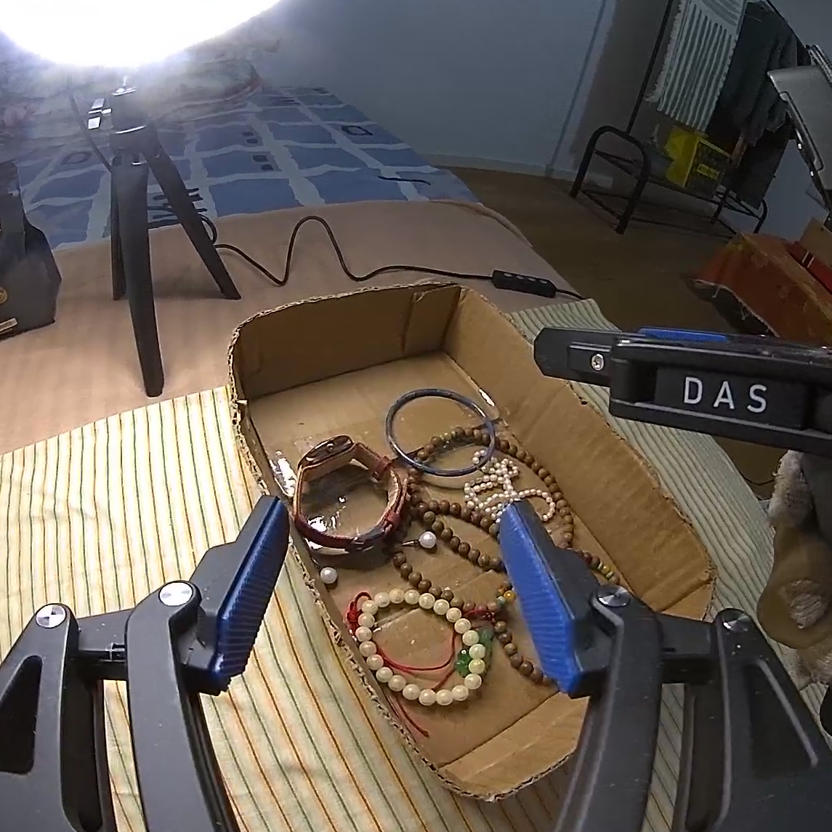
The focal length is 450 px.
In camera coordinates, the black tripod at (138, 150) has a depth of 22 centimeters.
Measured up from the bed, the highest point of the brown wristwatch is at 4 centimeters.
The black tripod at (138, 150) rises 17 centimeters from the bed.
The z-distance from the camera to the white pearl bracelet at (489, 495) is 26 centimeters.
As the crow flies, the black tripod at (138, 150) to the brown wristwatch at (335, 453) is 22 centimeters.
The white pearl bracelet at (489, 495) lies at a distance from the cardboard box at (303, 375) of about 14 centimeters.
